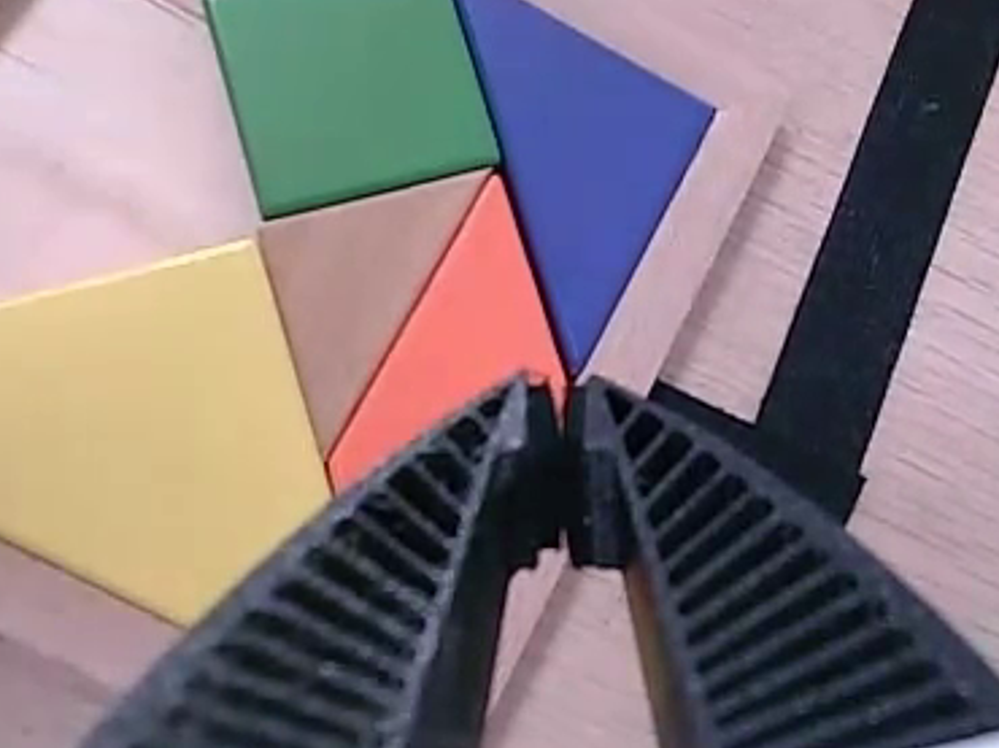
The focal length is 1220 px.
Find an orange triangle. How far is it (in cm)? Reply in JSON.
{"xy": [454, 349], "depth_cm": 17.5}
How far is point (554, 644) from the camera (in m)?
0.176
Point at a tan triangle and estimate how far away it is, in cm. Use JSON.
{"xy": [360, 295], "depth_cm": 17.4}
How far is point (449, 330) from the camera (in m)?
0.175
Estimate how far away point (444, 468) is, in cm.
11.4
